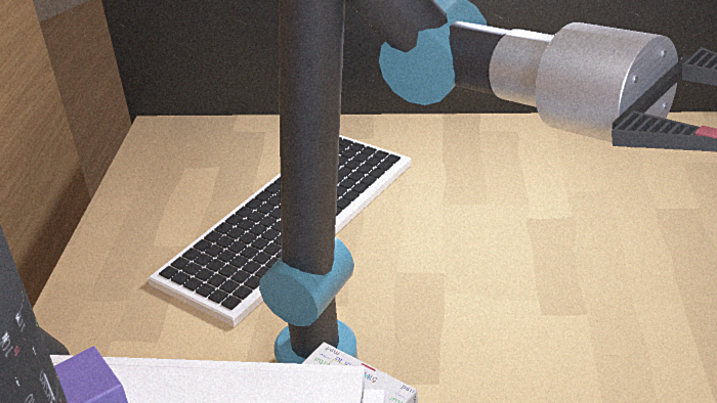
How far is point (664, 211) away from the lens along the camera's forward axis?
1064 mm

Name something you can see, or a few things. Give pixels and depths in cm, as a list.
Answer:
- keyboard (254, 236): 103.7 cm
- cube (95, 399): 43.6 cm

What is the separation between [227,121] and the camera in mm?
1289

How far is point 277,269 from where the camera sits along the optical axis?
0.783 m

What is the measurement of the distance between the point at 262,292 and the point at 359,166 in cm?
37.8

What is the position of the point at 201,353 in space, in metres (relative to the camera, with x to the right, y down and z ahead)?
(-0.164, 0.159, 0.911)

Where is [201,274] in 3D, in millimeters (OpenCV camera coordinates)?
(-178, 83, 987)

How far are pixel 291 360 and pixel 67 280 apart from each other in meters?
0.328

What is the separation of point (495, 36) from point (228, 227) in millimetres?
511

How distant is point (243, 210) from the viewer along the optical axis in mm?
1081

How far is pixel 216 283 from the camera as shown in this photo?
97.3 cm

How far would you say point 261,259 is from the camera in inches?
39.50

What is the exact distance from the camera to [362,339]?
0.917 m

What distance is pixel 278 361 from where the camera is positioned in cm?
85.5

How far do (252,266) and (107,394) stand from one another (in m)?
0.555
